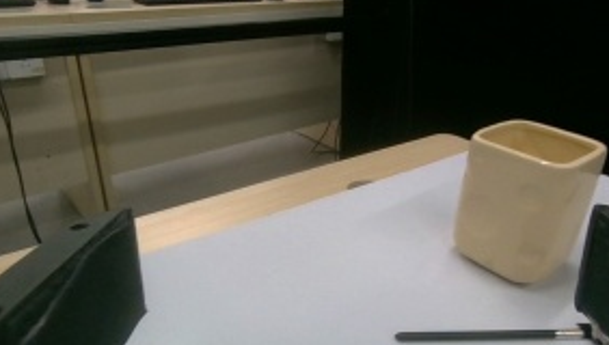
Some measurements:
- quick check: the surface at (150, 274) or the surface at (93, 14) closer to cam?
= surface at (150, 274)
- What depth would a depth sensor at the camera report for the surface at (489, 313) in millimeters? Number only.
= 340
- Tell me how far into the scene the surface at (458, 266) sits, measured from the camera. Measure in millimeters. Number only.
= 392
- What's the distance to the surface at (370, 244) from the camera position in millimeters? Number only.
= 418
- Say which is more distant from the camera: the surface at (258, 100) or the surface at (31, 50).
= surface at (258, 100)
